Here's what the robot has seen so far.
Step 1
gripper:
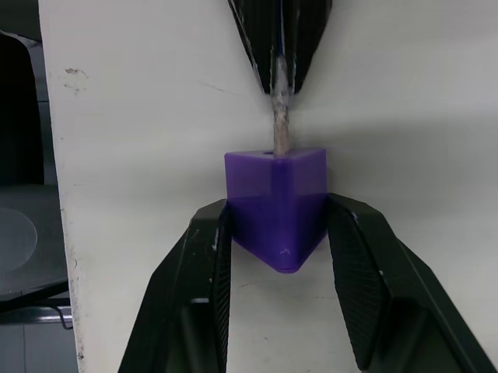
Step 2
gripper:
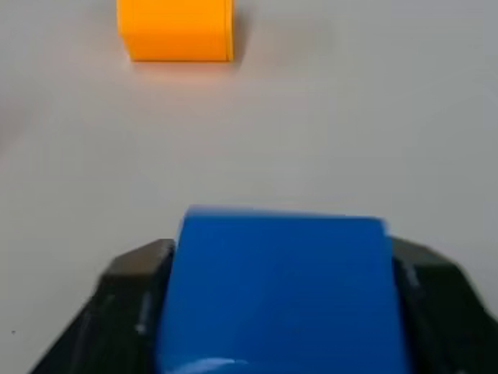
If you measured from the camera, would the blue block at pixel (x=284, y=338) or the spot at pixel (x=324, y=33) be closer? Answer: The blue block at pixel (x=284, y=338).
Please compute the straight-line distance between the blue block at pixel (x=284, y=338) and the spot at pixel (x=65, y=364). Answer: 2.5 centimetres.
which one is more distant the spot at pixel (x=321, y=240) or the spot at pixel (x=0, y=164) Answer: The spot at pixel (x=0, y=164).
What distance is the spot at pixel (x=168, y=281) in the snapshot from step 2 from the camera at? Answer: 7.8 centimetres.
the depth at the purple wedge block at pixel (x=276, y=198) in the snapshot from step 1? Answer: 7.8 centimetres.
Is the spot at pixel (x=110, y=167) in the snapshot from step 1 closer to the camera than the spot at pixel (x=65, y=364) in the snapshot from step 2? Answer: No.
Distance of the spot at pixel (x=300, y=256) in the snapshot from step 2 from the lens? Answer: 7.6 centimetres.
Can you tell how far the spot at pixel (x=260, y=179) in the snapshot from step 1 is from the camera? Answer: 8.2 centimetres.
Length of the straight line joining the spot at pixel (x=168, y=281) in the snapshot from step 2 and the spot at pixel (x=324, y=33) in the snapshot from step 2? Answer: 13.1 centimetres.
